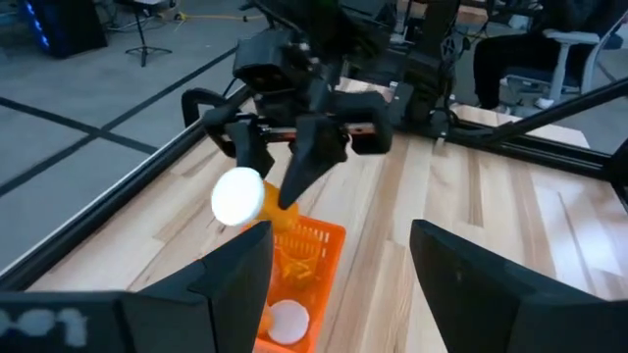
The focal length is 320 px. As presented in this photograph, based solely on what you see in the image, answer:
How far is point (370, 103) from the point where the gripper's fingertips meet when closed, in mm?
160

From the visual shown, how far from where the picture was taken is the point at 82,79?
2401 millimetres

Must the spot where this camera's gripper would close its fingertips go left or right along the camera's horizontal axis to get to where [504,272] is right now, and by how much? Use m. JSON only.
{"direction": "right", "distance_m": 0.030}

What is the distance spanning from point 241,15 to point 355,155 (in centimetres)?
404.8

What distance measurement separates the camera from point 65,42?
265.5 cm

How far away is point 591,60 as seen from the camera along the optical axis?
1703 mm

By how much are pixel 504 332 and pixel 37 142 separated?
240.9cm

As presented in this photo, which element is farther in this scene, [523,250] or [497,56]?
[497,56]

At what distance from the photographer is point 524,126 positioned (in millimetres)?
572

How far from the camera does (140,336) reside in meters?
0.04

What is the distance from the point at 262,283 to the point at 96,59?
11.061 ft

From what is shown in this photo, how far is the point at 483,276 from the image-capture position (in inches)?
2.62

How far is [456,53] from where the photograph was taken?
0.53 metres

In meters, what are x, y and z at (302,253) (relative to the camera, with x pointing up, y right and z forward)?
(-0.091, -0.017, 0.391)

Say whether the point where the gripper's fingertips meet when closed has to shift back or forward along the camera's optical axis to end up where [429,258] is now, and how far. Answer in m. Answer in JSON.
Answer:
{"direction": "back", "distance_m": 0.019}

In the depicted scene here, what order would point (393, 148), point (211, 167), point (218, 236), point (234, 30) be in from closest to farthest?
1. point (218, 236)
2. point (211, 167)
3. point (393, 148)
4. point (234, 30)

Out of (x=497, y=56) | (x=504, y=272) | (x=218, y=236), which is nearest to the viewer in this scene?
(x=504, y=272)

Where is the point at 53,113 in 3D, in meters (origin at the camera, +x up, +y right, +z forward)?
(0.427, -1.703, 2.035)

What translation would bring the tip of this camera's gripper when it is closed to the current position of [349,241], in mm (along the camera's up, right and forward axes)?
(-65, 35, 318)

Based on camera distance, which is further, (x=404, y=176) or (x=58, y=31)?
(x=58, y=31)

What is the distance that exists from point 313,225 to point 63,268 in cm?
29.3

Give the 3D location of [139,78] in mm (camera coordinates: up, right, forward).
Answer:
(788, -1387, 2477)

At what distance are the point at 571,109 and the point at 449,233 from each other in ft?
1.96

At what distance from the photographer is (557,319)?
4.9cm

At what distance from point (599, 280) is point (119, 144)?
2122 mm

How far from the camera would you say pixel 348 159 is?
56.3cm

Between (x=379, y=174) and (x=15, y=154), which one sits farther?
(x=15, y=154)
